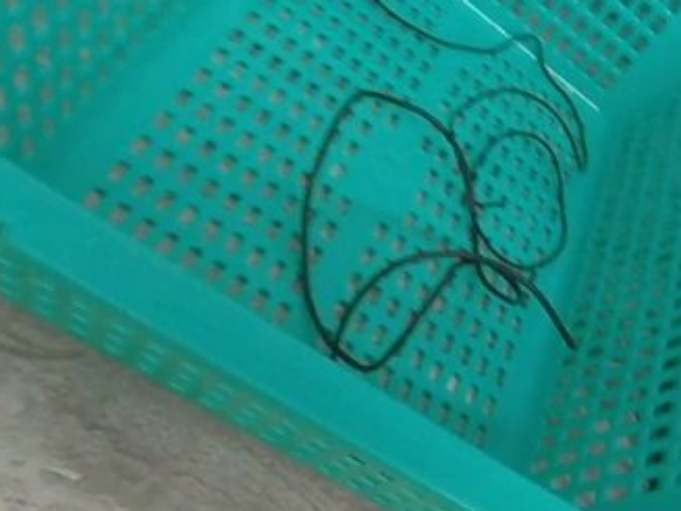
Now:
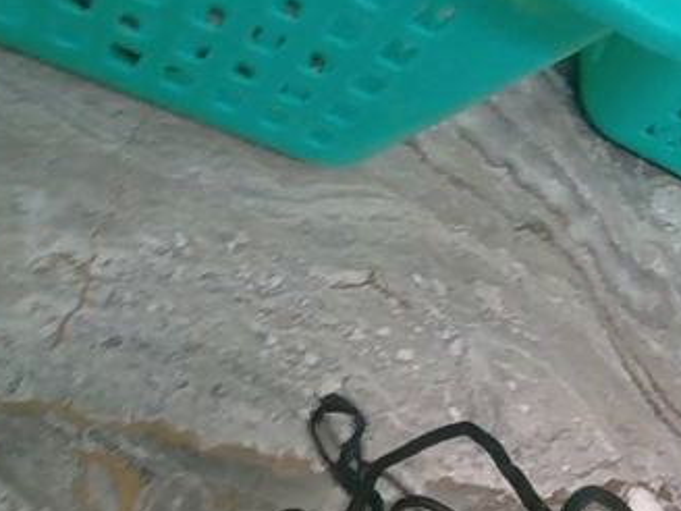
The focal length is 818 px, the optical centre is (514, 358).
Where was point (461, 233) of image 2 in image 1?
out of view
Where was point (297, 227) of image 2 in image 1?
out of view
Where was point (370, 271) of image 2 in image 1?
out of view
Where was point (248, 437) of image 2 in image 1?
out of view
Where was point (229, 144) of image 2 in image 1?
out of view
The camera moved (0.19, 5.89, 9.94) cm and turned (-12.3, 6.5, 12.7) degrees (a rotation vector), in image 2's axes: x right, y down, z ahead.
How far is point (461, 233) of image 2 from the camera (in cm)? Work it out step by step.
Match in image 1: out of view, so can't triangulate
Depth by eye ≈ 22.7 cm
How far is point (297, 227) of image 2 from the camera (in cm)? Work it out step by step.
Match in image 1: out of view, so can't triangulate
Depth by eye ≈ 19.6 cm
